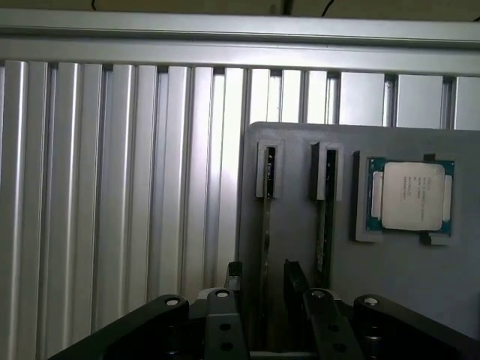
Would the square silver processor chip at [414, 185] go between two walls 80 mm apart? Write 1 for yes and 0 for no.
1
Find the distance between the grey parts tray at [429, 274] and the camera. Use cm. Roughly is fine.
Looks like 19 cm.
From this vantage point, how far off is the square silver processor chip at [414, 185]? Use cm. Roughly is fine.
Approximately 18 cm.
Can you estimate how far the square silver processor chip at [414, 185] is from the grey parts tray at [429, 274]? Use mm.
Around 63 mm.
